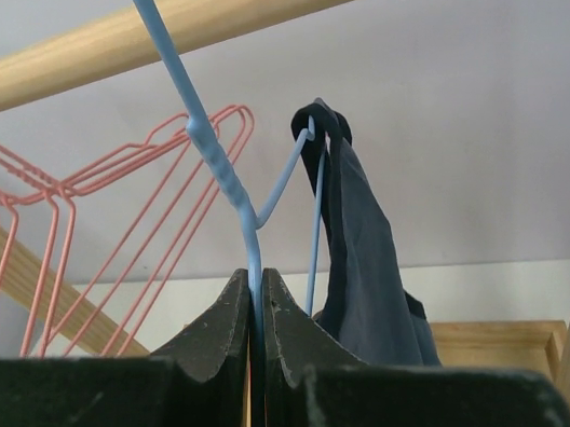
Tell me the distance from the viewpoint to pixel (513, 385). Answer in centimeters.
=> About 3.4 centimetres
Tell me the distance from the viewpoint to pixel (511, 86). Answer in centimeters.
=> About 46.1 centimetres
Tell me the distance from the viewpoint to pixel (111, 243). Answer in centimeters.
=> About 85.3 centimetres
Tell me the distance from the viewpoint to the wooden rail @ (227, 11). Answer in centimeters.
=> About 17.8 centimetres
